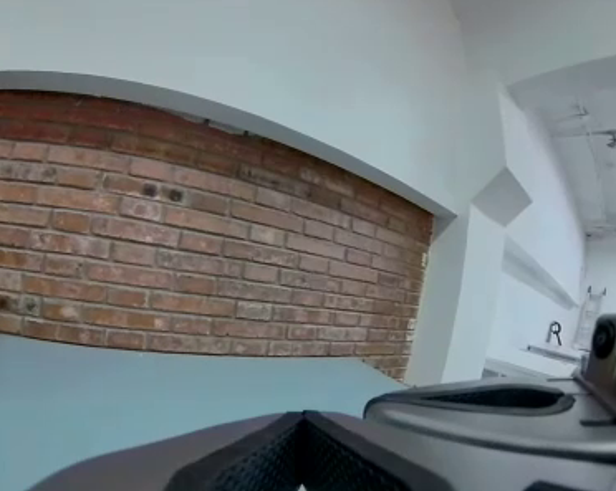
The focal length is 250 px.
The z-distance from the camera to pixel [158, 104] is 56.7cm.
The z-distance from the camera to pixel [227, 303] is 67.7cm.
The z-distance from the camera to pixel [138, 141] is 58.8cm.
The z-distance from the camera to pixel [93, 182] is 53.1cm.
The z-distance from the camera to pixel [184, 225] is 63.8cm.
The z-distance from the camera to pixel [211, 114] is 61.7cm.
